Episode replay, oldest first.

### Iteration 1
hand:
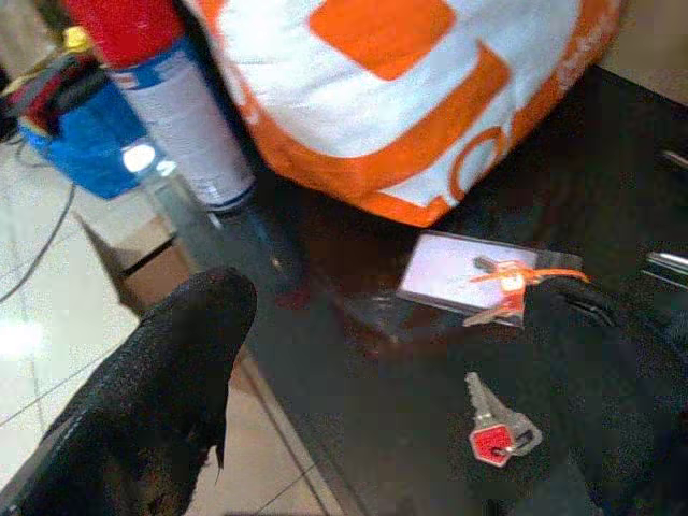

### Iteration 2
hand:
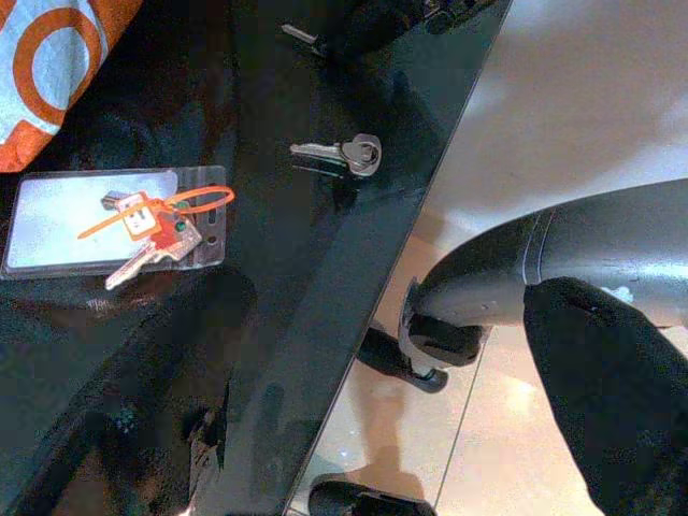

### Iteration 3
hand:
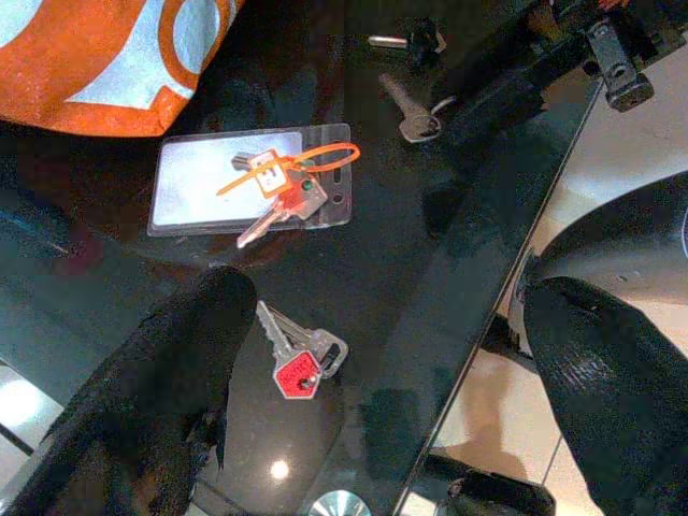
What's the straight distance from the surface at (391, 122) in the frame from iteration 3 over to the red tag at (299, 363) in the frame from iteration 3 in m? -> It comes to 0.142 m.
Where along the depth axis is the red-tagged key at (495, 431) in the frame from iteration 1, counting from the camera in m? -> Roughly 0.244 m.
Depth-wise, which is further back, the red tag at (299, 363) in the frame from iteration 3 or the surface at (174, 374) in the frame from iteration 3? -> The more distant is the red tag at (299, 363) in the frame from iteration 3.
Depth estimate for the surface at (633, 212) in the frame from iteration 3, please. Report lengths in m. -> Estimated at 0.316 m.
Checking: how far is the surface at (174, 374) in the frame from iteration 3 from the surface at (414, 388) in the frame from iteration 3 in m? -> approx 0.160 m
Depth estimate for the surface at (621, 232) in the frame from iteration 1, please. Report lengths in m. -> About 0.304 m from the camera.
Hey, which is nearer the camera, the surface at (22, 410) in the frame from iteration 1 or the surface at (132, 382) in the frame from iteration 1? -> Closer: the surface at (132, 382) in the frame from iteration 1
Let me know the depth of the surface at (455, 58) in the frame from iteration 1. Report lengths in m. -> 0.256 m or so.
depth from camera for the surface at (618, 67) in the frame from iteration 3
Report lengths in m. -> About 0.149 m.
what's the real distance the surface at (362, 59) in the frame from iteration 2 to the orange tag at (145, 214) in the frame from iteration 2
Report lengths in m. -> That's roughly 0.183 m.
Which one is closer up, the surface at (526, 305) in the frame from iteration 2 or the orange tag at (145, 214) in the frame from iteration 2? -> The surface at (526, 305) in the frame from iteration 2, by the look of it.
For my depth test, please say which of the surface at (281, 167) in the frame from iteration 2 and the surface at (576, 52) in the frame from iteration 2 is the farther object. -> The surface at (576, 52) in the frame from iteration 2.
